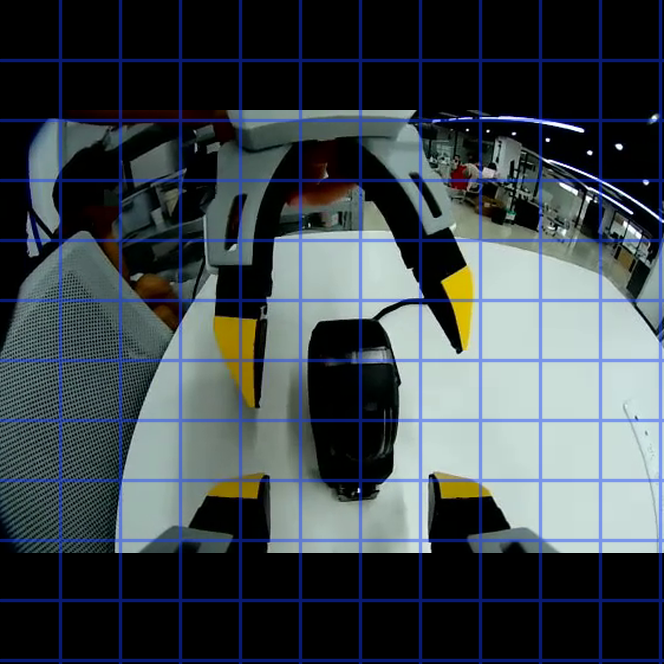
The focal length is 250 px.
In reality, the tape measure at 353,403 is 0.043 m wide.
